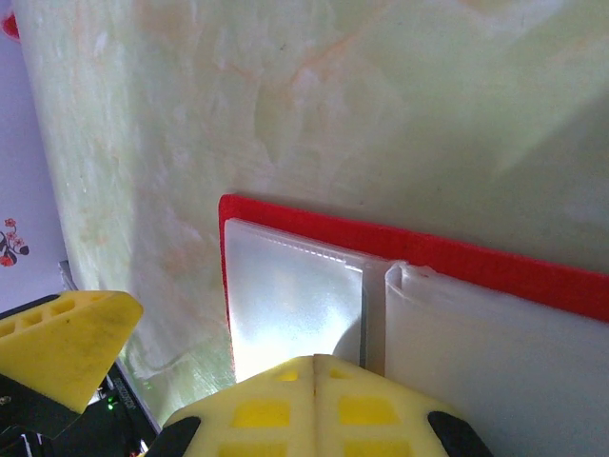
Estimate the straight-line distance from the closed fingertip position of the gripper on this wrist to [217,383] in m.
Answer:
0.100

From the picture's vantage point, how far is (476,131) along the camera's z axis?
0.201 ft

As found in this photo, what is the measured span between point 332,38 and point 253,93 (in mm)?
33

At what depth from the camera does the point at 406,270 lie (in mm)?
73

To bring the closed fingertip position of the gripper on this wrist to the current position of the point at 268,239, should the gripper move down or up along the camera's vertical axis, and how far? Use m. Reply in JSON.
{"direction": "up", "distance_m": 0.034}

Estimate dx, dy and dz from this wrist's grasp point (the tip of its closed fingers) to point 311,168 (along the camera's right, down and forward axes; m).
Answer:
(-0.001, -0.052, 0.000)

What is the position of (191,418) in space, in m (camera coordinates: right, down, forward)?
(-0.020, 0.033, 0.063)

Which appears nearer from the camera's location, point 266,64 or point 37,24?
point 266,64

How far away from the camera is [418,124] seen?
6.9cm

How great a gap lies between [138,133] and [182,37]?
7.0 cm

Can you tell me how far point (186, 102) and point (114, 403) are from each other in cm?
32.5

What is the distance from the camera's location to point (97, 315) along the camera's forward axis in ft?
0.534

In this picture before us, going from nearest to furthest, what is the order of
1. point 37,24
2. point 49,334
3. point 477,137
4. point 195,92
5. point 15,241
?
1. point 477,137
2. point 195,92
3. point 49,334
4. point 37,24
5. point 15,241

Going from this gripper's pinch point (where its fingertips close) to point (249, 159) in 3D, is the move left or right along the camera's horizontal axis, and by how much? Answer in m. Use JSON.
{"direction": "left", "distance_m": 0.019}

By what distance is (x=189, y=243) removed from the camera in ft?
0.531

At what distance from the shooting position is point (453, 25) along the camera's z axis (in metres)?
0.060

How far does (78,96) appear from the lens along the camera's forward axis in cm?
25.8

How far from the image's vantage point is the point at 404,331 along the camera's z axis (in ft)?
0.245

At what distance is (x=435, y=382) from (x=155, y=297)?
188mm

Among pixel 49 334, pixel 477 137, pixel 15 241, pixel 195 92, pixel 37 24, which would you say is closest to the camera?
pixel 477 137

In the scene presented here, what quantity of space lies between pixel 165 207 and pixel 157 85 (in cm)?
5.5

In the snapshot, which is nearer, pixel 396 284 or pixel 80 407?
pixel 396 284

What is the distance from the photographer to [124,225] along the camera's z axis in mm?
237

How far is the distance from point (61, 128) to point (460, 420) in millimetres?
385

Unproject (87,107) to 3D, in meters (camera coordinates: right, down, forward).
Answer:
(-0.147, -0.082, 0.245)

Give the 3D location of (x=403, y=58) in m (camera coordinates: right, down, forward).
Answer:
(0.018, -0.032, 0.068)

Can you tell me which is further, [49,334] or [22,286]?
[22,286]
